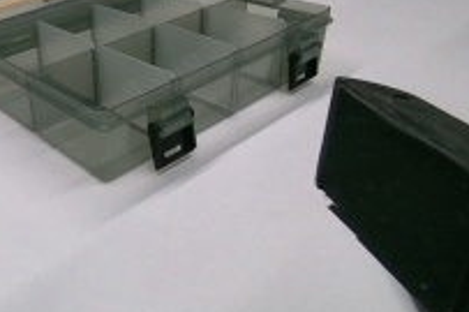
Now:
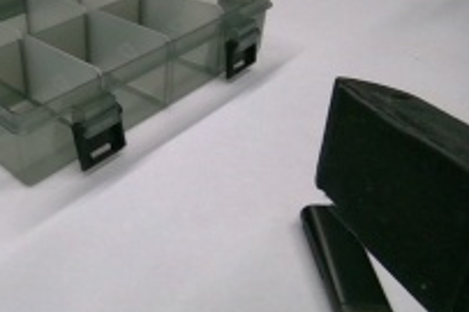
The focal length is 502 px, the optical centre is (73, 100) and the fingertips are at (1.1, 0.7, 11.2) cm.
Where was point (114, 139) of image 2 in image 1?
[185, 141]
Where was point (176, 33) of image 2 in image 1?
[242, 44]
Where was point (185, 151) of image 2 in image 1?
[253, 154]
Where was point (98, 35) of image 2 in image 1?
[164, 47]
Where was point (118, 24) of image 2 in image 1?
[185, 35]
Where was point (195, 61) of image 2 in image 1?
[256, 74]
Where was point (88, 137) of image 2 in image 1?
[163, 137]
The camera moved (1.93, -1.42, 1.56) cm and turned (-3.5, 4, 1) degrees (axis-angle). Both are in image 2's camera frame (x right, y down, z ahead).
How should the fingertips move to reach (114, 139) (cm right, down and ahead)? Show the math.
Match in image 1: (185, 141)
Lens distortion: small
Without the rotation = (185, 141) rotated by (3.5, -4, -1) degrees = (149, 108)
Parallax in x = 149 - 114 = 35 px
Pixels from centre = 149 - 73 = 76 px
Depth = (focal length * move right - pixels from centre * move ahead) / parallax = (502 * 1.93 - 76 * 1.56) / 35 = (968.86 - 118.56) / 35 = 850.3 / 35 = 24.3 cm
Right of the camera = (x - centre x) * depth / focal length = (114 - 73) * 24.3 / 502 = 2.0 cm
Down from the camera = (y - centre y) * depth / focal length = (139 - 100) * 24.3 / 502 = 1.9 cm
From the fingertips = (right, down, depth) - fingertips = (2.0, 1.9, 24.3) - (1.1, 0.7, 11.2) = (0.9, 1.2, 13.1) cm
Would the fingertips close on that exact spot? no
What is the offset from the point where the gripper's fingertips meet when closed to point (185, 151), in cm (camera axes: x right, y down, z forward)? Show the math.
Match in image 1: (253, 154)
Lens distortion: small
Without the rotation = (253, 154) rotated by (3.5, -4, -1) degrees = (214, 120)
Parallax in y = 120 - 151 = -31 px
Pixels from centre = 120 - 100 = 20 px
Depth = (focal length * move down - pixels from centre * move ahead) / parallax = (502 * (-1.42) - 20 * 1.56) / (-31) = (-712.84 - 31.2) / (-31) = -744.04 / (-31) = 24.0 cm
Right of the camera = (x - centre x) * depth / focal length = (185 - 73) * 24.0 / 502 = 5.4 cm
Down from the camera = (y - centre y) * depth / focal length = (151 - 100) * 24.0 / 502 = 2.4 cm
From the fingertips = (right, down, depth) - fingertips = (5.4, 2.4, 24.0) - (1.1, 0.7, 11.2) = (4.3, 1.7, 12.8) cm
Would the fingertips close on that exact spot? no
